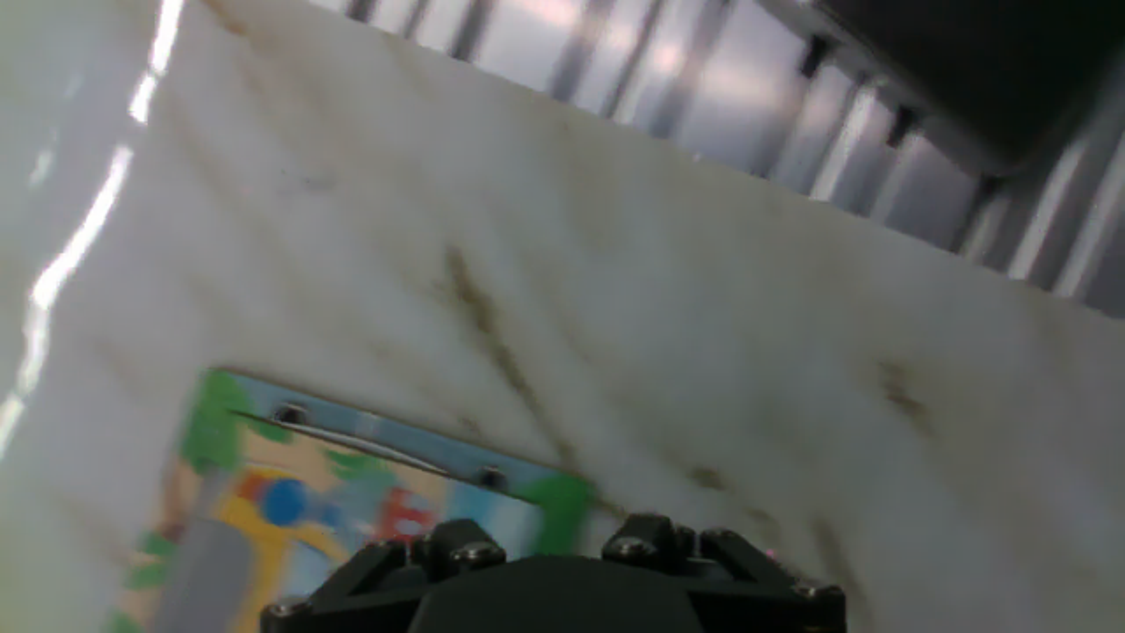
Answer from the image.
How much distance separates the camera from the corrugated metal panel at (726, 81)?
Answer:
0.288 metres
